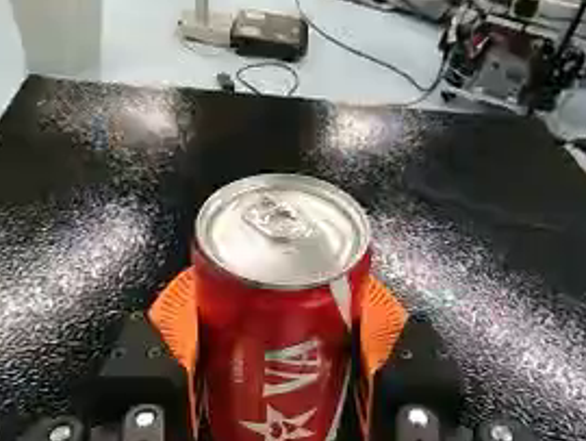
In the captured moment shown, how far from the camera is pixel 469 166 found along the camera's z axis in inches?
16.47

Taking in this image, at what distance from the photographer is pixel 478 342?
28.7 cm

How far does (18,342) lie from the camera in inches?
9.79

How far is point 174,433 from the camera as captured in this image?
0.423 ft

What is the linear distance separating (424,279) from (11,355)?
0.742ft

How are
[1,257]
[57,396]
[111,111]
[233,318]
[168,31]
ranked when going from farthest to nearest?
[168,31] > [111,111] > [1,257] > [57,396] > [233,318]

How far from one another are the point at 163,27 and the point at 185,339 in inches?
101.02

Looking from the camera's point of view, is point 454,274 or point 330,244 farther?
point 454,274

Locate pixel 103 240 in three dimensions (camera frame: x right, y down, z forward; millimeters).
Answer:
(-112, 11, 305)

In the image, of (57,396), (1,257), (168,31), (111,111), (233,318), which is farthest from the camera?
(168,31)

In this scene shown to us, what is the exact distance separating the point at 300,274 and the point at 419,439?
5.6cm

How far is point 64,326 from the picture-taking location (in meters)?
0.259

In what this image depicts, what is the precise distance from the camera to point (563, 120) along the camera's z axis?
2.351 meters

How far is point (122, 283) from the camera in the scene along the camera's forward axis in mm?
283

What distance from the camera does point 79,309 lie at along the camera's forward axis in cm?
26.8

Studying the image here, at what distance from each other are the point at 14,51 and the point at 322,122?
2.087 metres

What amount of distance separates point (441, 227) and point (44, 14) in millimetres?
1862

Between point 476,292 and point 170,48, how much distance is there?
2.244 meters

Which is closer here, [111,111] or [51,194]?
[51,194]

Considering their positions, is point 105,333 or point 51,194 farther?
point 51,194

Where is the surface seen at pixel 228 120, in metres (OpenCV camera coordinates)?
(-0.051, -0.082, 0.419)

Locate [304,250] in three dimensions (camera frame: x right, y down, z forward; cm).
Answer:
(0.4, 1.0, 16.6)

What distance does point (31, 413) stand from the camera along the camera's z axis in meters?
0.224
